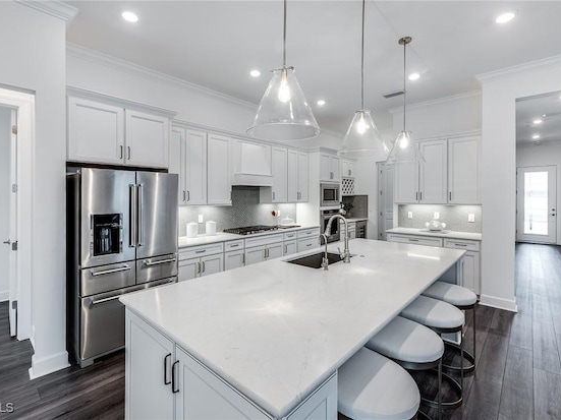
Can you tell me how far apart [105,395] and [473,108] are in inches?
226

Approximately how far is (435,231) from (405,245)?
1827 millimetres

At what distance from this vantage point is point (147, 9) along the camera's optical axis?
248cm

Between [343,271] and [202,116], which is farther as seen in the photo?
[202,116]

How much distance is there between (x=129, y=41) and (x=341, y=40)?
2.18 meters

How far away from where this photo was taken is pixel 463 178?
14.9 ft

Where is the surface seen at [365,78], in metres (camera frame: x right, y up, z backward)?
(1.13, 1.77, -3.99)

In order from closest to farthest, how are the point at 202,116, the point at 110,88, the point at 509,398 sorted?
the point at 509,398, the point at 110,88, the point at 202,116

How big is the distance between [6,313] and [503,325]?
5.90 m

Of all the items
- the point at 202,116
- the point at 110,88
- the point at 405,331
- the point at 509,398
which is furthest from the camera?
the point at 202,116

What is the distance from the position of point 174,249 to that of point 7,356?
5.64ft

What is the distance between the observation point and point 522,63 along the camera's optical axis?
364 cm

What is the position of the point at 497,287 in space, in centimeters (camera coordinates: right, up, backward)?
(284, -102, -394)

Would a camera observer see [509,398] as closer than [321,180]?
Yes

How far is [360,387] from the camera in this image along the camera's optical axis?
1.26 metres

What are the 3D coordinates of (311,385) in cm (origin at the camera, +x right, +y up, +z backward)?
(9, -54, -91)

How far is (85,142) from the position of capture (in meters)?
2.71

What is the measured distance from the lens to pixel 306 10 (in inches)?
101

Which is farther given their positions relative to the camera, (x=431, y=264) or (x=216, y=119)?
(x=216, y=119)

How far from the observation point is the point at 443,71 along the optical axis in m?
3.81

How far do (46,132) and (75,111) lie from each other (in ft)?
1.35

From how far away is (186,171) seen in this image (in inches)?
150

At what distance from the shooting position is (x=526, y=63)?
3627mm
